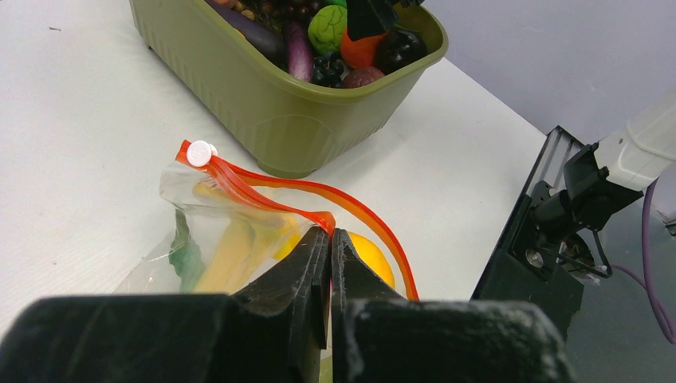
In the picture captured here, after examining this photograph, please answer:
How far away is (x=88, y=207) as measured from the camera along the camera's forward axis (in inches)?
13.52

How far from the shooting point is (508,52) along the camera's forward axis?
2.337ft

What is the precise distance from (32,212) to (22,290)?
0.248 feet

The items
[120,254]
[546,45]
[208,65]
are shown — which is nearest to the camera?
[120,254]

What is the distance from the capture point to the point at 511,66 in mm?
725

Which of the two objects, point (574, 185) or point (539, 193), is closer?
point (574, 185)

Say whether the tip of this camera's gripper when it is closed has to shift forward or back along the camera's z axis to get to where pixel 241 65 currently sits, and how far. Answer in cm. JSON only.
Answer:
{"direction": "forward", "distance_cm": 17.1}

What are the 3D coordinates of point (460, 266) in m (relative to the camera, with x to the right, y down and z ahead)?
(0.157, 0.094, 0.460)

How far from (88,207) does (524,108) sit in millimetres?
801

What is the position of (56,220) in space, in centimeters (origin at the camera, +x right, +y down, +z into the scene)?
(-27.4, 2.4, 32.7)

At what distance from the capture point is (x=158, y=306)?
0.110 feet

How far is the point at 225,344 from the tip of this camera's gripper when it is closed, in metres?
0.114

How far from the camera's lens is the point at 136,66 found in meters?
0.457

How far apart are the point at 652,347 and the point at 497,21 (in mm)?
620

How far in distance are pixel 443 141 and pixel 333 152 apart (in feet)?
0.811

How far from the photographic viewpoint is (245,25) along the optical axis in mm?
460

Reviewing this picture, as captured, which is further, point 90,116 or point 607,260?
point 607,260

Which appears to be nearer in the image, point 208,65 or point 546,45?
point 208,65

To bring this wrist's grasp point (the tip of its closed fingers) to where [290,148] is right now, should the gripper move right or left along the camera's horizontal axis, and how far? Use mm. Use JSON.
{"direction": "left", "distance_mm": 52}

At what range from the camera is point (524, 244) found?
1.675 ft

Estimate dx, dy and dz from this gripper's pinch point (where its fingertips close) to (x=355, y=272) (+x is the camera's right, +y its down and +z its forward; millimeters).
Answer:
(8, 4, -56)

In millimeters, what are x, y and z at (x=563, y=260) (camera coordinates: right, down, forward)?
(338, 99, 524)

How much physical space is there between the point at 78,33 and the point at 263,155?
1.025ft

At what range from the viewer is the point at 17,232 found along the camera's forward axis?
12.27 inches

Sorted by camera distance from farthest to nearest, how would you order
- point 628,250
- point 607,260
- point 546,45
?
point 546,45 → point 628,250 → point 607,260

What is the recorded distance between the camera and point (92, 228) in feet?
1.098

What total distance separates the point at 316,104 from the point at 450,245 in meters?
0.278
